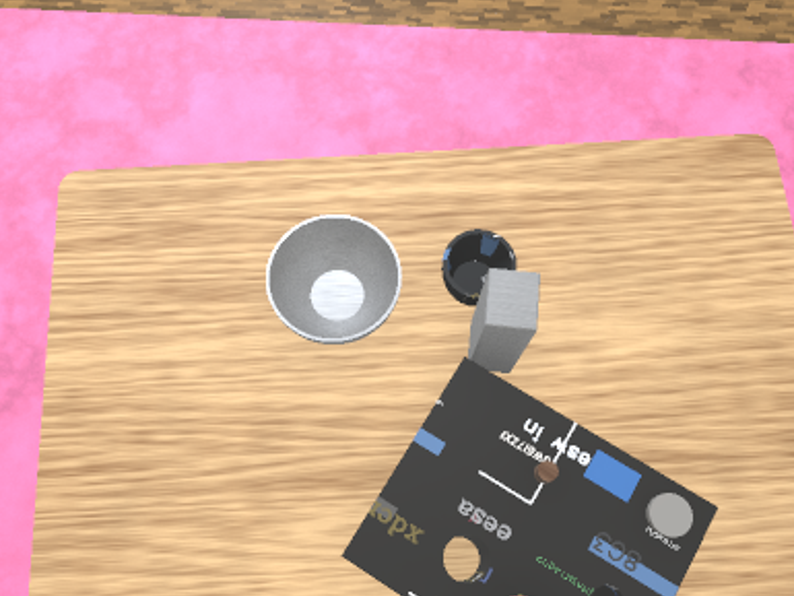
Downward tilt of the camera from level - 71°
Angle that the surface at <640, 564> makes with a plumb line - 90°
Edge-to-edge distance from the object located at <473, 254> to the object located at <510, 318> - 0.5 cm
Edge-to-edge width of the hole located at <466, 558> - 3.1 cm
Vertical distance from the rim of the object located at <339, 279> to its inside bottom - 4.2 cm
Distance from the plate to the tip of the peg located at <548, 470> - 1.5 cm
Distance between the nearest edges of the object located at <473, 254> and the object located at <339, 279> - 3.1 cm
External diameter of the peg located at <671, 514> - 2.8 cm
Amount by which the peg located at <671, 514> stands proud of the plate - 0.6 cm
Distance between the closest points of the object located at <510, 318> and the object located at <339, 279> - 5.8 cm
